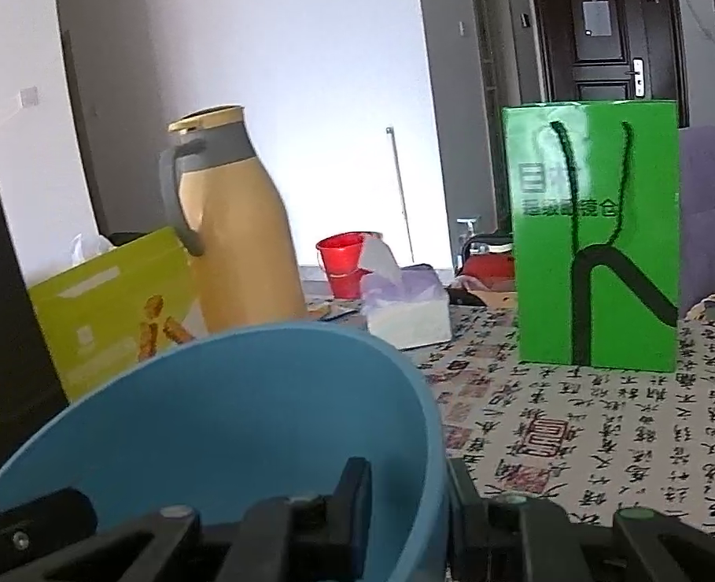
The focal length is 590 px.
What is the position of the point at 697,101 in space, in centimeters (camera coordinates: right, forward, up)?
(278.2, 410.3, 164.1)

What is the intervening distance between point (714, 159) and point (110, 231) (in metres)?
4.52

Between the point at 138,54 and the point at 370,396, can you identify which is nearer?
the point at 370,396

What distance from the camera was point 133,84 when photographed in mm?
3888

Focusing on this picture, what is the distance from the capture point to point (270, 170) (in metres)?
3.57

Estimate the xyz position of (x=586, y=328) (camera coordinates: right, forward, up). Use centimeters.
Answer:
(24.7, 59.9, -3.8)

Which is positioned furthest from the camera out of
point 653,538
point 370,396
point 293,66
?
point 293,66

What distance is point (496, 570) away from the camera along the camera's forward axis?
0.292 ft

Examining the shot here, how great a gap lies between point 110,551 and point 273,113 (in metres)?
3.54

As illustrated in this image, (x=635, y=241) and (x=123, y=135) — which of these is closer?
(x=635, y=241)

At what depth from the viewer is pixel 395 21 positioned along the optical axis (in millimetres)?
2828

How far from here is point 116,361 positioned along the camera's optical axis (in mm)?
583

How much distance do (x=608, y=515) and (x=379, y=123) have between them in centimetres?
291.3

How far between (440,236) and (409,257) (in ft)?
0.78

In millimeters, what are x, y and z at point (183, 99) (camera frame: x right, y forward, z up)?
(-1188, 3709, 1301)

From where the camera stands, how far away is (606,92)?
14.880 ft

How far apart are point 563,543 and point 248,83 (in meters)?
3.66

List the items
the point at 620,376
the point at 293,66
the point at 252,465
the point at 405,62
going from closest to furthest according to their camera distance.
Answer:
the point at 252,465
the point at 620,376
the point at 405,62
the point at 293,66

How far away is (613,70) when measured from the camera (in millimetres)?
4432

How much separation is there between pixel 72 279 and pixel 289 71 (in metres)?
2.98

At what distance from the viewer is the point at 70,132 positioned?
105.98 inches

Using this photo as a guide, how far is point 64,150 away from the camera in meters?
2.68

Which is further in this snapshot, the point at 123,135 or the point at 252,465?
the point at 123,135
